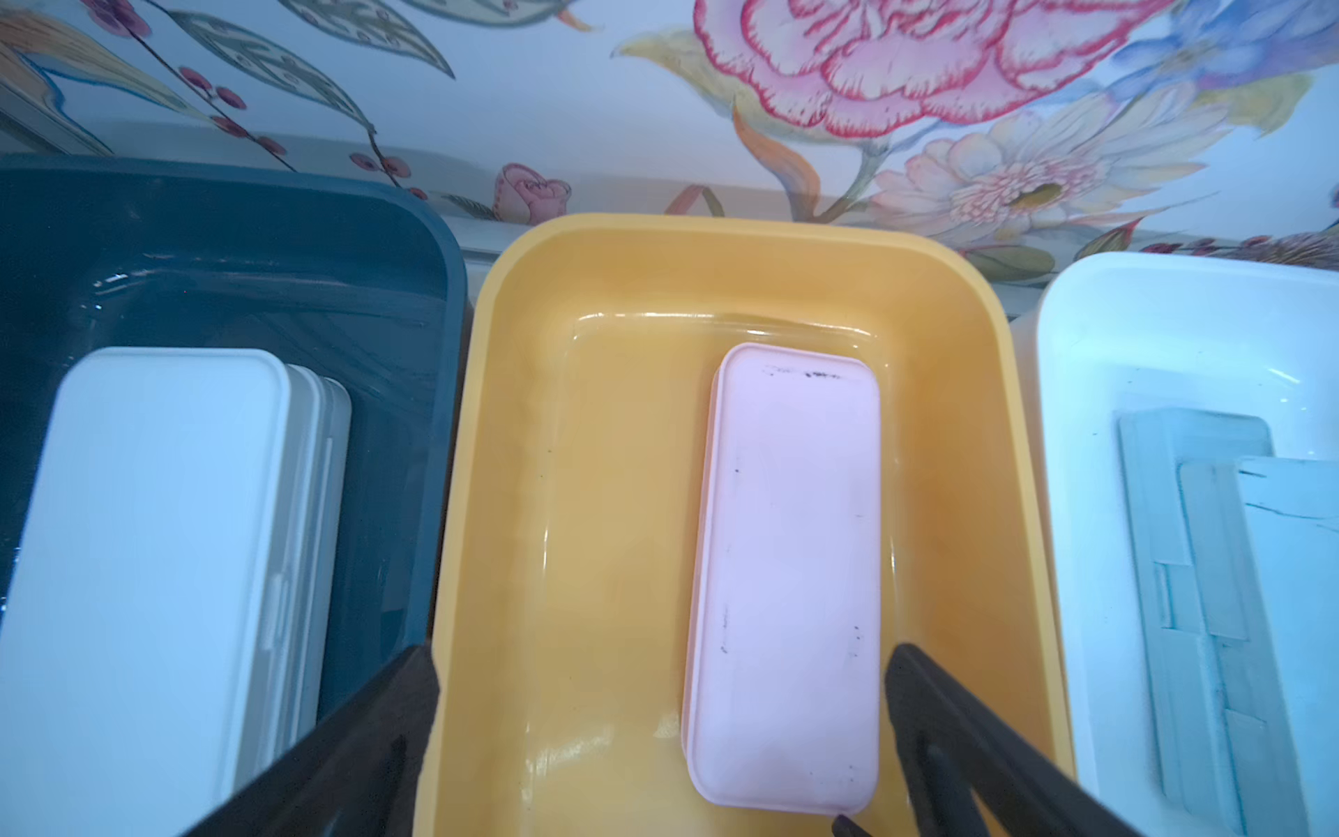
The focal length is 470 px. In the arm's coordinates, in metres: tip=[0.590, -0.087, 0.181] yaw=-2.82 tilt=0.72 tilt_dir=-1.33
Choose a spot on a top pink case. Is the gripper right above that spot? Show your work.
Top pink case: at (783, 626)
Going straight down, the gripper lands at: (644, 589)
Error right in the image ≈ 0.065 m
Error up in the image ≈ -0.013 m
Image right, in the arm's axes = (cos(yaw), sin(yaw)) = (cos(-2.82), sin(-2.82)) = (-0.949, -0.316)
Image up, in the arm's axes = (-sin(yaw), cos(yaw)) = (0.316, -0.949)
Move = error right × image right + error up × image up = 0.065 × (-0.949, -0.316) + (-0.013) × (0.316, -0.949) = (-0.066, -0.008) m
Goal = tip + move = (0.590, -0.087) + (-0.066, -0.008) = (0.524, -0.095) m
Distance to move = √((-0.066)² + (-0.008)²) = 0.066 m
Lined up (within 0.02 m)? 0.066 ≥ 0.02, so no
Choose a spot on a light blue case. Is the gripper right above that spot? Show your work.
Light blue case: at (1164, 437)
Going straight down, the gripper lands at: (644, 589)
Error right in the image ≈ 0.291 m
Error up in the image ≈ 0.075 m
Image right, in the arm's axes = (cos(yaw), sin(yaw)) = (cos(-2.82), sin(-2.82)) = (-0.949, -0.316)
Image up, in the arm's axes = (-sin(yaw), cos(yaw)) = (0.316, -0.949)
Move = error right × image right + error up × image up = 0.291 × (-0.949, -0.316) + 0.075 × (0.316, -0.949) = (-0.252, -0.163) m
Goal = tip + move = (0.590, -0.087) + (-0.252, -0.163) = (0.338, -0.250) m
Distance to move = √((-0.252)² + (-0.163)²) = 0.300 m
Lined up (within 0.02 m)? 0.300 ≥ 0.02, so no
